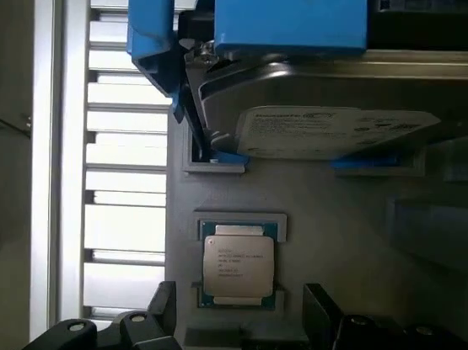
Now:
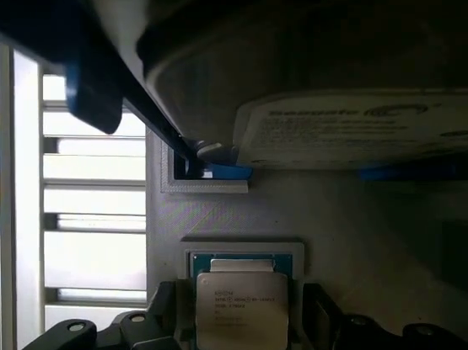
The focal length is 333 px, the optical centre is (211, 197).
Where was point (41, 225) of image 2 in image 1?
[83, 200]
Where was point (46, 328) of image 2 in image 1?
[85, 281]
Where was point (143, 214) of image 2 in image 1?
[164, 192]
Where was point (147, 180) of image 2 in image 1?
[168, 165]
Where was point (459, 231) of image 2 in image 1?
[402, 207]
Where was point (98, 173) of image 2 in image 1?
[128, 160]
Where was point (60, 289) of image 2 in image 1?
[95, 250]
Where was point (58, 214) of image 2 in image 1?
[95, 192]
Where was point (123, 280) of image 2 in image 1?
[146, 244]
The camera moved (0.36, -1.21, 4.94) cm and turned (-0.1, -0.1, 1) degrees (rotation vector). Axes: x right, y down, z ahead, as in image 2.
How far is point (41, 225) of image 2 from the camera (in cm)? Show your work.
Same point in image 1: (83, 200)
Lens distortion: small
With the camera's turn undone = (83, 200) rotated by (0.1, 0.1, -1) degrees = (84, 202)
Disparity in x = 84 − 41 = 43 px
Pixels from centre = 84 − 211 = -127 px
Depth = (focal length × move right − pixels from centre × move ahead) / disparity = (333 × 0.36 − (-127) × 4.94) / 43 = (119.88 − (-627.38)) / 43 = 747.26 / 43 = 17.4 cm
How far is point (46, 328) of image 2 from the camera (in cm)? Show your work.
Same point in image 1: (85, 281)
Lens distortion: small
With the camera's turn undone = (85, 281) rotated by (0.1, 0.1, -1) degrees = (87, 283)
Disparity in y = 283 − 328 = -45 px
Pixels from centre = 283 − 197 = 86 px
Depth = (focal length × move down − pixels from centre × move ahead) / disparity = (333 × (-1.21) − 86 × 4.94) / (-45) = (-402.93 − 424.84) / (-45) = -827.77 / (-45) = 18.4 cm
